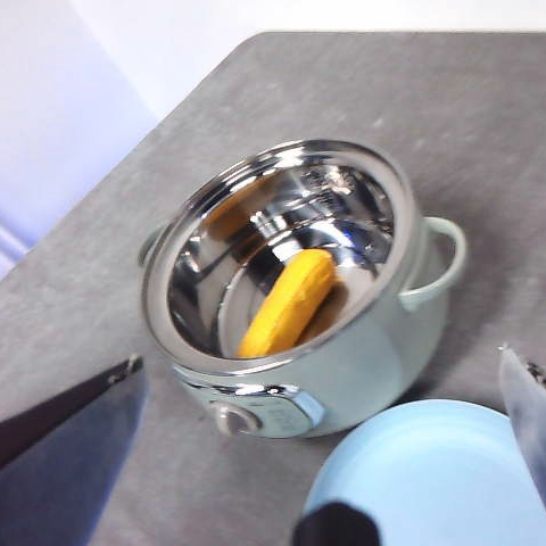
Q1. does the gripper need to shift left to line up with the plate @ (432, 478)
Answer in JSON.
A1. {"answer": false}

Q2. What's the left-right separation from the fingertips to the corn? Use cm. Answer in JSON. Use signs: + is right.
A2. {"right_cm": -3}

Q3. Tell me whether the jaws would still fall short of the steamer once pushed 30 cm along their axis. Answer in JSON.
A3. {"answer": false}

